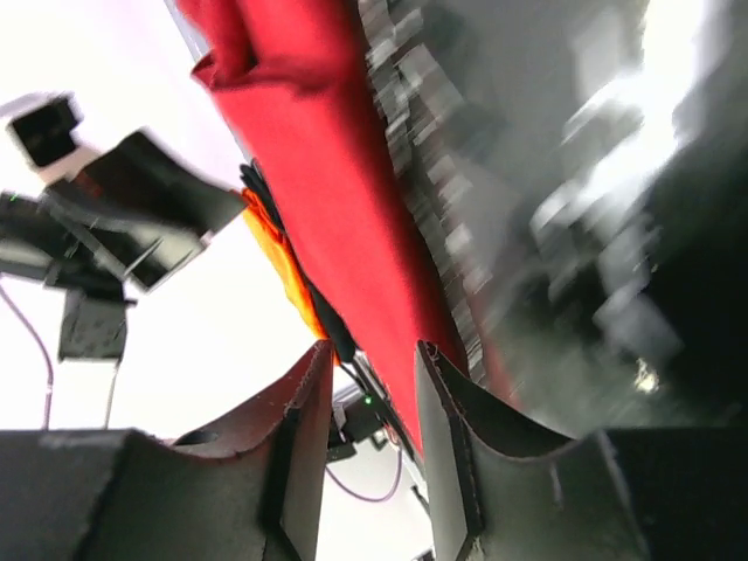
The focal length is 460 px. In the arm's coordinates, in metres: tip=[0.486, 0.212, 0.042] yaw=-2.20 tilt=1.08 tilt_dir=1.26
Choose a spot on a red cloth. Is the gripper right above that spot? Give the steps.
Red cloth: at (284, 70)
Spot straight below the gripper: (430, 314)
Gap right in the image ≈ -0.082 m
Gap up in the image ≈ 0.039 m
Image right, in the arm's axes = (cos(yaw), sin(yaw)) = (cos(-2.20), sin(-2.20)) = (-0.589, -0.808)
Image up, in the arm's axes = (-sin(yaw), cos(yaw)) = (0.808, -0.589)
Move = gap right × image right + gap up × image up = -0.082 × (-0.589, -0.808) + 0.039 × (0.808, -0.589) = (0.080, 0.043) m
Goal = tip + move = (0.486, 0.212) + (0.080, 0.043) = (0.566, 0.255) m
Distance to move = √(0.080² + 0.043²) = 0.091 m
Lined up (within 0.02 m)? 0.091 ≥ 0.02, so no
